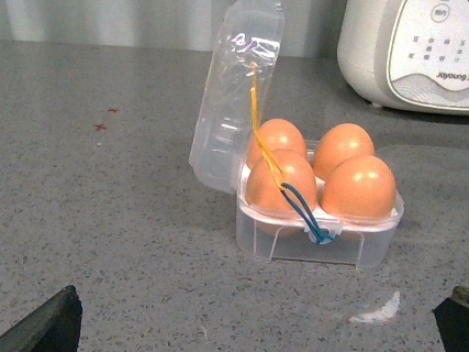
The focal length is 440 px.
Pushing the egg near (360, 186) from its right side in the image, would it travel toward the middle or the edge of the photo?
Answer: the middle
In an unaltered print of this photo, which half, left or right, should you tell a friend to check for the egg near (360, 186)?
Answer: right
